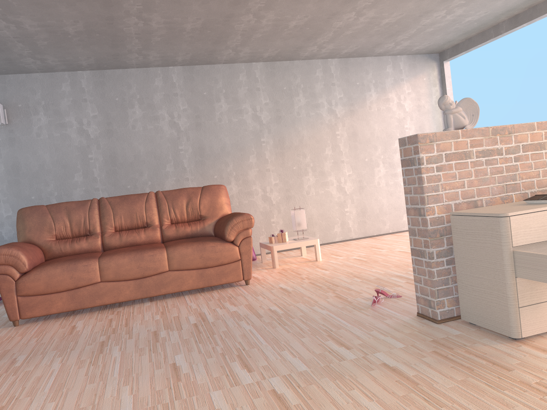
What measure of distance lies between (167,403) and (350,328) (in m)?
1.16

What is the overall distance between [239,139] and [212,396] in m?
4.32

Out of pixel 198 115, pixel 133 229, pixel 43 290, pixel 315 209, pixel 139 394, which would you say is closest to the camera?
pixel 139 394

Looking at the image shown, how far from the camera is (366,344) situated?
2.44 meters

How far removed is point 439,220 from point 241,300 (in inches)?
69.5

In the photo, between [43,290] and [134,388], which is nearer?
[134,388]

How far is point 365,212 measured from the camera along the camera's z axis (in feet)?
21.4

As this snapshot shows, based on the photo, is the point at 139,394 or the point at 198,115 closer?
the point at 139,394

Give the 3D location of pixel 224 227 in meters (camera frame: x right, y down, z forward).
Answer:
(-0.45, 0.21, 4.31)

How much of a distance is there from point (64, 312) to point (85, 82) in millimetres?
2882

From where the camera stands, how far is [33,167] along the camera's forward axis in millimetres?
5391

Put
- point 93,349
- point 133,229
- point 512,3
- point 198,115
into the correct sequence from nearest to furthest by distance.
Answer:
point 93,349 < point 133,229 < point 512,3 < point 198,115

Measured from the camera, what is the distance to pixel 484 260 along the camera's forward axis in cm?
235

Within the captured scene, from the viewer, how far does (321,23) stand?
487 centimetres

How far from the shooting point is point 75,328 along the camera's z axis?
139 inches

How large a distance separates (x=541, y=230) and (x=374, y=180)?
4.33 meters

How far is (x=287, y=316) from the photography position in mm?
3129

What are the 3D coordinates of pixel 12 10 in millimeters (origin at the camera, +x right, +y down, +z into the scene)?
(-2038, -1513, 3692)

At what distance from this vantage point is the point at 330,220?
6384mm

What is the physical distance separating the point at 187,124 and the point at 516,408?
16.2 feet

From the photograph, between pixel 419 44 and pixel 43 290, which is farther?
pixel 419 44

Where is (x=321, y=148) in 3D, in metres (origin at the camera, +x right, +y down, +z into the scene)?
(0.64, -0.75, 6.34)

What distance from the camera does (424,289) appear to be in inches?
107
